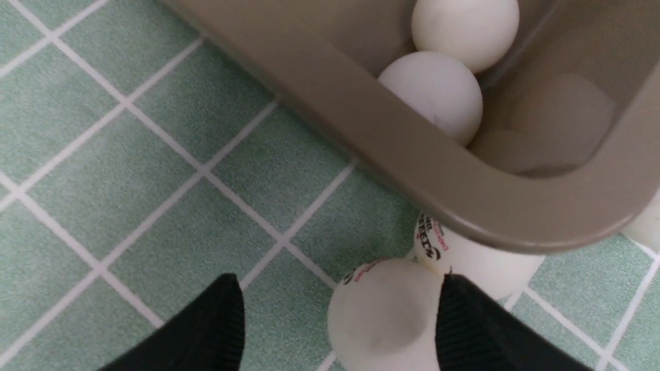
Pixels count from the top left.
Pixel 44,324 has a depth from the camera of 6.1 in.
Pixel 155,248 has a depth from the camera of 6.6 in.
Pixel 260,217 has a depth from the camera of 6.9 in.
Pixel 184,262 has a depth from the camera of 6.6 in.
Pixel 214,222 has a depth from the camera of 6.8 in.
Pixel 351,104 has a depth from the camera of 3.7 in.
